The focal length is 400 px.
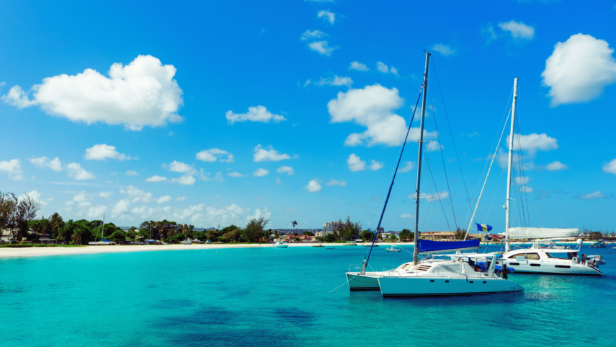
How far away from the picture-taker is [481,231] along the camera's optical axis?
1959 inches

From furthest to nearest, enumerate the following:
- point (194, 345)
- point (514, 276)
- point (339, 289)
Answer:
point (514, 276)
point (339, 289)
point (194, 345)

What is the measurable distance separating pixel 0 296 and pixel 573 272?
194 ft

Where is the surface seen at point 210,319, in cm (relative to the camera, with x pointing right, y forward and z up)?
(-617, 2508, -918)

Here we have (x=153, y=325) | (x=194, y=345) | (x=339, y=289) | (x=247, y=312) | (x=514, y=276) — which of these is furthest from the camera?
(x=514, y=276)

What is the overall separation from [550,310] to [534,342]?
9.67m

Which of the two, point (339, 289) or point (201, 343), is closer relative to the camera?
point (201, 343)

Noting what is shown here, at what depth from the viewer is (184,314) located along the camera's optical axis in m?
26.6

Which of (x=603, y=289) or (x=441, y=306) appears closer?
(x=441, y=306)

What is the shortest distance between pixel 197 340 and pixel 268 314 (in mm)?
7289

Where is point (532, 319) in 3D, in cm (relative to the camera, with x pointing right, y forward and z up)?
(1401, 2619, -917)

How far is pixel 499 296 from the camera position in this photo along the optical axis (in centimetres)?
3353

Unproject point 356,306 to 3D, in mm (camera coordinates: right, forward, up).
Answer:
(3375, 28924, -9436)

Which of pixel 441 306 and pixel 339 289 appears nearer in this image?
pixel 441 306

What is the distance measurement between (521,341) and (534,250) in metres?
31.7

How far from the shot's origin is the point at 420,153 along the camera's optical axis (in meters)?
32.0

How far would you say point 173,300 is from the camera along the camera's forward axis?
32.0 meters

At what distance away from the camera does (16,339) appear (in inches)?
784

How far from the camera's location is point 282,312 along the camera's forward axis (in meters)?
27.6

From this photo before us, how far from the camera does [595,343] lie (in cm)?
2167

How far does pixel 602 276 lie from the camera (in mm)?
51958

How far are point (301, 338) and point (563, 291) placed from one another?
29278 millimetres

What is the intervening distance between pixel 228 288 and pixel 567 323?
27.7 metres
